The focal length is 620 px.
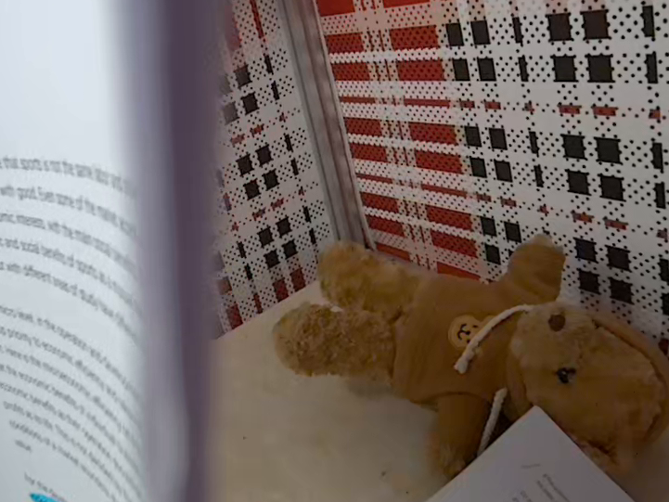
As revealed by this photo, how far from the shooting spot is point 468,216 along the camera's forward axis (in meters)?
0.780

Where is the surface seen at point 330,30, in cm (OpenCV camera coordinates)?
(-1.2, -25.7, 80.7)

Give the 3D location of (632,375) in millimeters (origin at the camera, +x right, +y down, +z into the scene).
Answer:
(200, 83, 506)

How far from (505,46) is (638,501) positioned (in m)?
0.369

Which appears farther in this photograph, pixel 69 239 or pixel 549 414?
pixel 549 414

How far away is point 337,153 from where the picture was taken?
2.931 ft

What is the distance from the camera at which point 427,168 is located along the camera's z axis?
0.791m

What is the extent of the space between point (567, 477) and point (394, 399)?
0.616 feet

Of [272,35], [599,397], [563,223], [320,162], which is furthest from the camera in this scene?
[320,162]

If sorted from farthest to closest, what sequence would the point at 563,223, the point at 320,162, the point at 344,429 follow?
the point at 320,162 > the point at 563,223 > the point at 344,429

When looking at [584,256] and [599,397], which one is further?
[584,256]

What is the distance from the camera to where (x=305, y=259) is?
926 mm

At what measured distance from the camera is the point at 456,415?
1.811 feet

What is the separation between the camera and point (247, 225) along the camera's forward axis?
0.857 meters

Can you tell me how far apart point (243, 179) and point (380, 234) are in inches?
8.40

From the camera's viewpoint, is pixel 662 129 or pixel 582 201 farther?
pixel 582 201

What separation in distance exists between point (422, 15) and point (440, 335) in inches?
12.34

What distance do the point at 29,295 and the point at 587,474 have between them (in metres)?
0.451

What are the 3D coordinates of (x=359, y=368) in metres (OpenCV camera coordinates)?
(0.018, 0.102, 0.601)

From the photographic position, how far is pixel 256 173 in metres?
0.849

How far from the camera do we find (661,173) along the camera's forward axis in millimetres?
584

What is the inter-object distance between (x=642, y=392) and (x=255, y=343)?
1.361 feet

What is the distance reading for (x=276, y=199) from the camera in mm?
876
